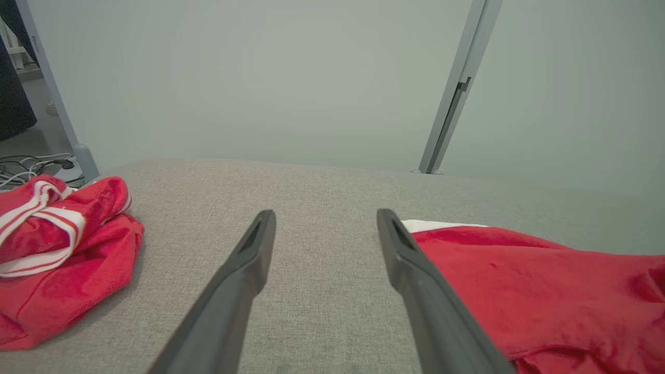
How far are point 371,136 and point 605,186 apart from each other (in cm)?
82.5

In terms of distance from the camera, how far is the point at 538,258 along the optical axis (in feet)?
0.748

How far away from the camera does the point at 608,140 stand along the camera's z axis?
0.728m

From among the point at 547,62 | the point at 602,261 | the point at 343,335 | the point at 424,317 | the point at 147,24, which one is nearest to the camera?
the point at 424,317

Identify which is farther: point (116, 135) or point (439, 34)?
point (116, 135)

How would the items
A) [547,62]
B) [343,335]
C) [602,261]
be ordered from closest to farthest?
1. [343,335]
2. [602,261]
3. [547,62]

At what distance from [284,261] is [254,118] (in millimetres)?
525

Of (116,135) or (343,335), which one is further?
(116,135)

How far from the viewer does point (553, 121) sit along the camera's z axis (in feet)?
2.288

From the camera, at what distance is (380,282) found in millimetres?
230

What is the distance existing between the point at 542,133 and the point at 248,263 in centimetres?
92.0

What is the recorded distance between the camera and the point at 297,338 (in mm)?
183

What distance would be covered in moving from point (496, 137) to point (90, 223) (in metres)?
0.869

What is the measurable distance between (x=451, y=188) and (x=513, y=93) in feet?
1.502

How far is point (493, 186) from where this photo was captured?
1.434ft

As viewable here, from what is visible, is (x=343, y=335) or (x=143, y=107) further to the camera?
(x=143, y=107)

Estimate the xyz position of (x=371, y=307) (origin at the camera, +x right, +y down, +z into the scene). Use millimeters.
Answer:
(31, 90, 209)

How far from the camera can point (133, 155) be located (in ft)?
2.302

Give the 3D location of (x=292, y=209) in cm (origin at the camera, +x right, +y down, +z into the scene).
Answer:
(-4.9, 1.4, 31.1)

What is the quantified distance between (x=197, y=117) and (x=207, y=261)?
1.818ft

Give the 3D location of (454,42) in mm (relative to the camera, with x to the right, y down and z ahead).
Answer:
(283, -364, 587)

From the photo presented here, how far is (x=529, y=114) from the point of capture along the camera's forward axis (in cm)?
68.7

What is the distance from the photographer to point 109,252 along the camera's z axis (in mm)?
200
